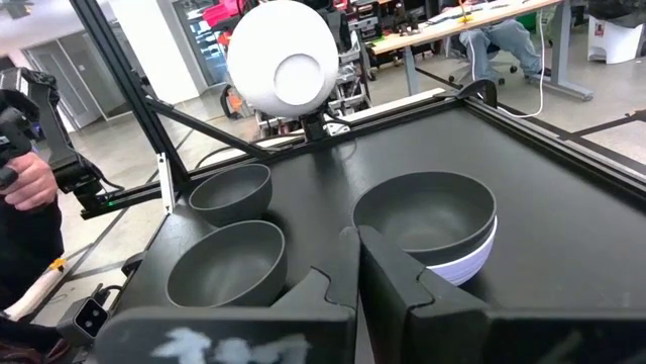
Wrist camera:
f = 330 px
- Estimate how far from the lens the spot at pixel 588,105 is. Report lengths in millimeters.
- Approximately 2351mm
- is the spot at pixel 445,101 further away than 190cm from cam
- No
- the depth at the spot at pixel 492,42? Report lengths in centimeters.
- Approximately 286.4cm
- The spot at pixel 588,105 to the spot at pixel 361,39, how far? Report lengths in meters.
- Approximately 1.707m
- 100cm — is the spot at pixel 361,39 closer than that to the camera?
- No
